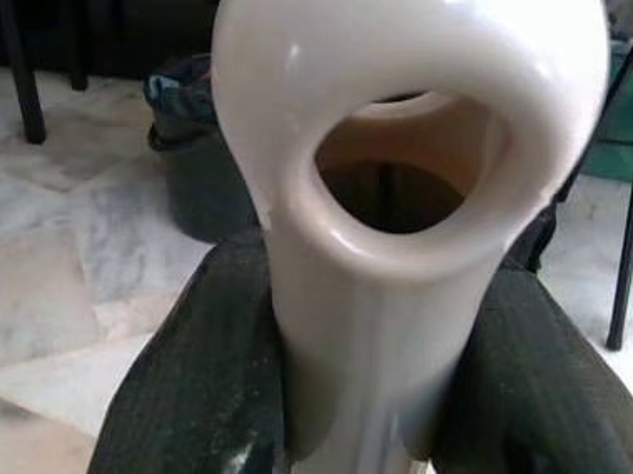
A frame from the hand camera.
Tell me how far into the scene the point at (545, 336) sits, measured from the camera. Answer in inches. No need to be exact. 3 in
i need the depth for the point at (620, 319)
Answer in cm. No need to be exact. 107 cm
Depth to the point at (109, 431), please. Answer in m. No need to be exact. 0.06 m
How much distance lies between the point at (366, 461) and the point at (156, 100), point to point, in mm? 1059 mm
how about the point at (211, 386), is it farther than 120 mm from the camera no
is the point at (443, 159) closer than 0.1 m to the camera yes
